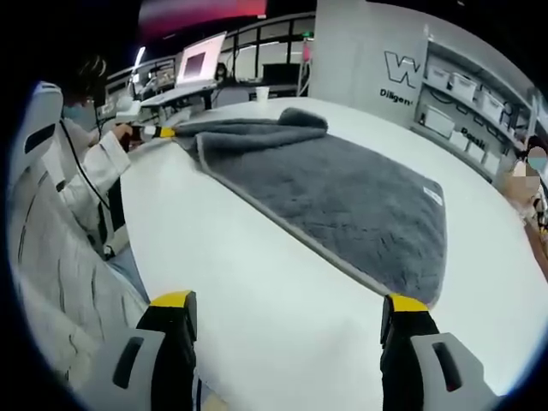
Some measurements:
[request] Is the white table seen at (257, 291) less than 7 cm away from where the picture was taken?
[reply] No.
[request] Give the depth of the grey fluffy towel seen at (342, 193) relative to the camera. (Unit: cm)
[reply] Approx. 26.1 cm.
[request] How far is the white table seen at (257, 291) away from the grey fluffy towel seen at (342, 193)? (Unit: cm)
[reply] Approx. 18.5 cm.
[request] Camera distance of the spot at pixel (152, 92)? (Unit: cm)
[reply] Approx. 228.5 cm.
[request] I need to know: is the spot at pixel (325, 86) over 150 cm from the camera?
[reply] Yes.
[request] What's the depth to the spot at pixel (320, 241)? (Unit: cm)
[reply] Approx. 19.3 cm.
